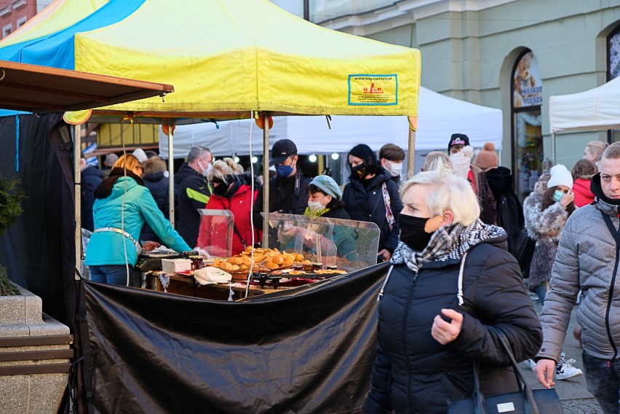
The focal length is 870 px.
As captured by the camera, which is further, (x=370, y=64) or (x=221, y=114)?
(x=221, y=114)

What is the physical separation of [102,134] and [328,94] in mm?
25788

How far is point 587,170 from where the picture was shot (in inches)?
368

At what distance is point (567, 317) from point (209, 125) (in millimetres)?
11932

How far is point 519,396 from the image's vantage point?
300cm

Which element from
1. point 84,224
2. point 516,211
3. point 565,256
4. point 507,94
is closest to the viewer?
point 565,256

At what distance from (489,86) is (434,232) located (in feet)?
57.9

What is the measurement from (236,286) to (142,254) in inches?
65.9

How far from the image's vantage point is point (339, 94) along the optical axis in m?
6.97

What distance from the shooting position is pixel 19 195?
18.8 ft

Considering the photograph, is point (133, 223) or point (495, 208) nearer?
point (133, 223)

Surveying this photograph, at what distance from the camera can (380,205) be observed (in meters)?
7.98

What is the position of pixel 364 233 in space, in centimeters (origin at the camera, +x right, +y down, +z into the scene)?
(42, 20, 671)

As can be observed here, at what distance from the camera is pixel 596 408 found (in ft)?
21.9

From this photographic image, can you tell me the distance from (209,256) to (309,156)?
301 inches

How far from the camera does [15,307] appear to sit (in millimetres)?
5395

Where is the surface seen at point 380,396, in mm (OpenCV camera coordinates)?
(286, 765, 3520)

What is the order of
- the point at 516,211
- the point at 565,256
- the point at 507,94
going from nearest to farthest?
the point at 565,256, the point at 516,211, the point at 507,94

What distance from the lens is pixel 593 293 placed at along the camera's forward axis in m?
3.99

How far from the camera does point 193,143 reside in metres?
15.4

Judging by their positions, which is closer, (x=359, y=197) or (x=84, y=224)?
(x=359, y=197)

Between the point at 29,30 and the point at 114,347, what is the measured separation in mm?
3626

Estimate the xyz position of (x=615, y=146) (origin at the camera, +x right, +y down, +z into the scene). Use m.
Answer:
(1.42, -0.28, 4.04)
